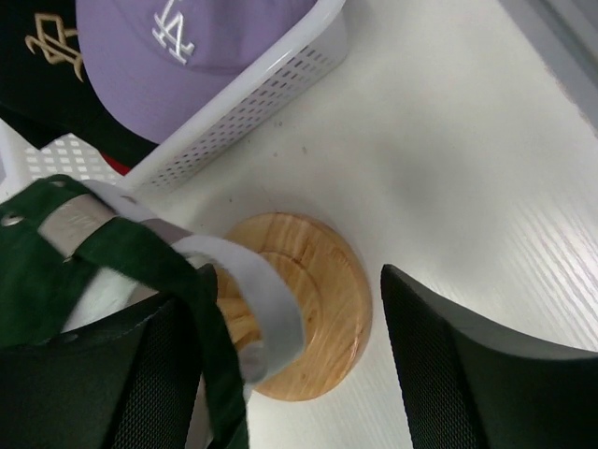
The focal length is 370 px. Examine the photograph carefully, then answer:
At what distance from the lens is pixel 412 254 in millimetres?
265

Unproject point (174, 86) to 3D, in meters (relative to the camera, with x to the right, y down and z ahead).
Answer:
(-0.094, -0.102, 0.265)

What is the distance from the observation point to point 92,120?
32.7 cm

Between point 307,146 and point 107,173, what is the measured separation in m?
0.234

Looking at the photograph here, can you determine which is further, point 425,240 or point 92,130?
point 92,130

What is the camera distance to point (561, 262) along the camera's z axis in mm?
222

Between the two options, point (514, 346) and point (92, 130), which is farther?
point (92, 130)

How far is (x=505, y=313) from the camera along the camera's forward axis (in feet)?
0.777

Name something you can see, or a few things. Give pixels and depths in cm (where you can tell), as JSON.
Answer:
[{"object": "wooden stand", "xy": [308, 318]}, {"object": "basket", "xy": [252, 112], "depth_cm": 26.7}]

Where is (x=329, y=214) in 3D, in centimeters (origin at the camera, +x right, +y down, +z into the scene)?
(2.1, -1.0, 29.6)

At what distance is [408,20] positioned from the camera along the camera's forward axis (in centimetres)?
26.3

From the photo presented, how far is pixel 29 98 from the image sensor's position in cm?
31.2

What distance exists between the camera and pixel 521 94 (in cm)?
23.1

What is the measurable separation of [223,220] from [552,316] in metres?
0.268

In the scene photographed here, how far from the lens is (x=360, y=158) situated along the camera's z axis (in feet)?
0.929

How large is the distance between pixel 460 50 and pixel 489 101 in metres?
0.041

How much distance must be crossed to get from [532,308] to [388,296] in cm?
14.4

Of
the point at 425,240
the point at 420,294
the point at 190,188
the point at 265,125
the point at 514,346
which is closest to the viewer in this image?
the point at 514,346
